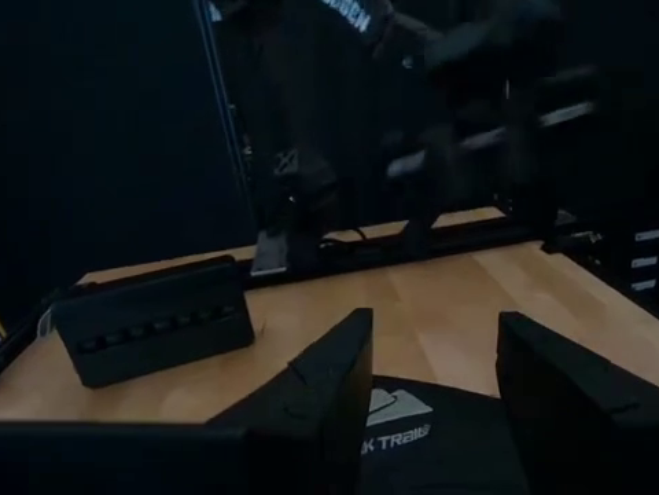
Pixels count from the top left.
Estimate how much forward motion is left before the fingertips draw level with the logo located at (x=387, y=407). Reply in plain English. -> Roughly 7.0 cm.
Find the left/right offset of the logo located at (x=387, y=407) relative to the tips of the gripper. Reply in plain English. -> That's 0.8 cm left.
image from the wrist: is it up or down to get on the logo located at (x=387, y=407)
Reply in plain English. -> It has to go down to point at the logo located at (x=387, y=407).
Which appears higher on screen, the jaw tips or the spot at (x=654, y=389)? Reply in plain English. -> In the photo, the jaw tips appear higher than the spot at (x=654, y=389).
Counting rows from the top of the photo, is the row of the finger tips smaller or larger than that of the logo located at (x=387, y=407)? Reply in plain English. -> The row number is smaller for the finger tips.
